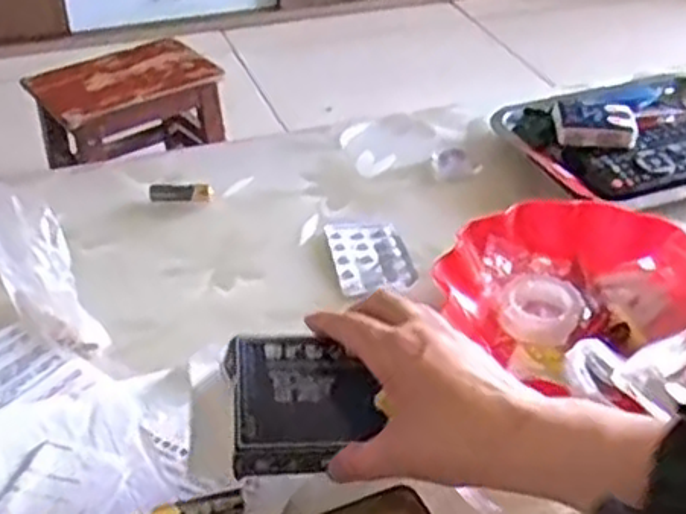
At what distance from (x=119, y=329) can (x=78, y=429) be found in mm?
98

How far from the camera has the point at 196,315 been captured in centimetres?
62.0

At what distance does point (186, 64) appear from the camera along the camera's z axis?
144.6 centimetres

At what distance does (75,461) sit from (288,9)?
1951mm

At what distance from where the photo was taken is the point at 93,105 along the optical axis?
1390 millimetres

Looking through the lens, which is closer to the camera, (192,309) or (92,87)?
(192,309)

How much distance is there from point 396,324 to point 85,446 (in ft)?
0.64

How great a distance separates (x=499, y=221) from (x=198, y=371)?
0.850 feet

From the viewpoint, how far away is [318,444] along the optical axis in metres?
0.47

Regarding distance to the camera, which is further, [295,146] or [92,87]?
[92,87]

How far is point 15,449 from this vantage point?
0.51m

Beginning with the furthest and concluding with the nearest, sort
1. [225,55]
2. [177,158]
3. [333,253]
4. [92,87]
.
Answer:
[225,55], [92,87], [177,158], [333,253]

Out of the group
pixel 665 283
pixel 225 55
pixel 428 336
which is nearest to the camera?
pixel 428 336

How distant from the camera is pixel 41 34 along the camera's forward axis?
2.06 metres

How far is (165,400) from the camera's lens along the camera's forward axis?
22.07 inches

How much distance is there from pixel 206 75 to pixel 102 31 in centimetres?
87.5

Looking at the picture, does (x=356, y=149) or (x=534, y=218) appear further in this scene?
(x=356, y=149)

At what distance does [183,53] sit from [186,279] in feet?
3.01

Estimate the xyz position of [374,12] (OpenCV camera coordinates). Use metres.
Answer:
(0.084, -0.638, 2.377)

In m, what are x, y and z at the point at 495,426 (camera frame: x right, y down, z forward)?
(0.067, 0.075, 0.401)

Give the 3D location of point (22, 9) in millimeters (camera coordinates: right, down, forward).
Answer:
(-704, -543, 2020)

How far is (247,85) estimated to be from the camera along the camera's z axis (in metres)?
2.06

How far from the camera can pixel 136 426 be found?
21.25 inches
